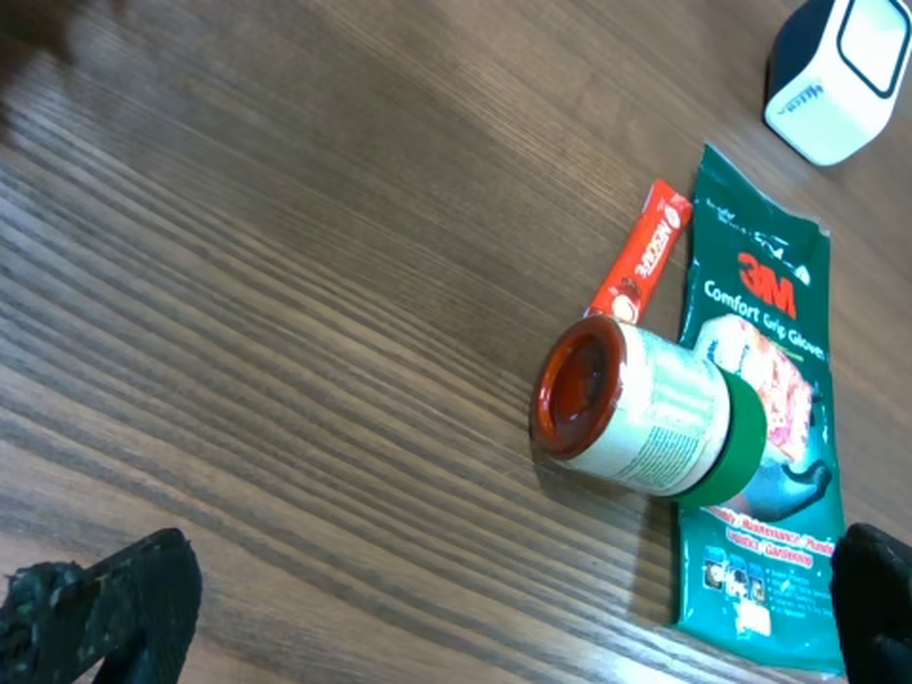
> In which direction and by how much should the end effector translate sideways to align with the teal packet seen at [759, 540]?
[A] left: 12.5 centimeters
[B] right: 12.5 centimeters
B
> Quick check: fingertips to the teal packet seen at [759, 540], along the approach axis, how far?
[A] 17.2 centimeters
[B] 3.9 centimeters
[C] 8.2 centimeters
A
> How far is the orange-and-white packet seen at [624, 295] from where the picture was taken?
[A] 18.2 centimeters
[B] 32.5 centimeters
B
> Is the orange-and-white packet seen at [624, 295] on the gripper's line, within 5 centimeters?
[A] No
[B] Yes
A
